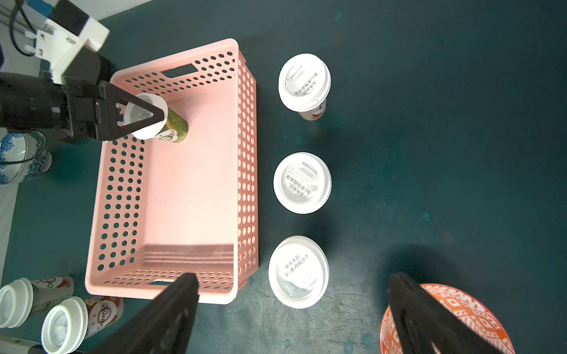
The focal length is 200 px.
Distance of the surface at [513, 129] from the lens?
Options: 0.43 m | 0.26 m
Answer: 0.26 m
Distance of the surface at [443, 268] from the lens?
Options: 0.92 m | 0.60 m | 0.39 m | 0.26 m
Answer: 0.26 m
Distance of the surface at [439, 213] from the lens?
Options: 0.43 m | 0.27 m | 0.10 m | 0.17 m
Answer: 0.27 m
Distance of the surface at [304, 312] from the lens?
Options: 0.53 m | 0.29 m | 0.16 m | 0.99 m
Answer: 0.29 m
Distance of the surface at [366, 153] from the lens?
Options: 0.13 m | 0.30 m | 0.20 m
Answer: 0.30 m
